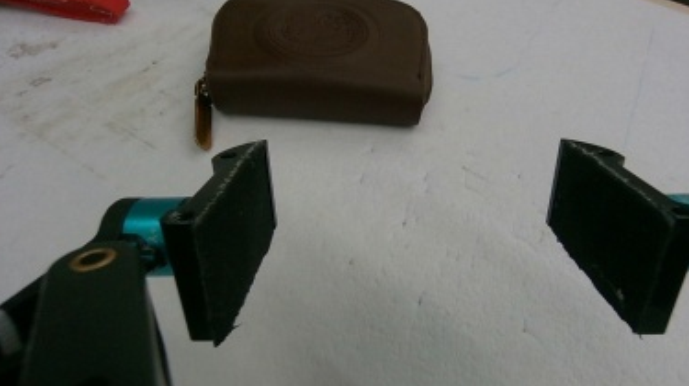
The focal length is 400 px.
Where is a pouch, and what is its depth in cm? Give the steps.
Location: (318, 54)
Endpoints: (206, 72), (429, 46)
Size in pixels = sqrt((429 - 206)^2 + (72 - 46)^2) = 225 px
Actual size ≈ 10.4 cm
Distance = focal length * actual size / size in pixels = 400 * 10.4 / 225 = 18.5 cm
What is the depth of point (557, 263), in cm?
15.6
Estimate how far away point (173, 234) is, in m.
0.072
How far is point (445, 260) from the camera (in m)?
0.152
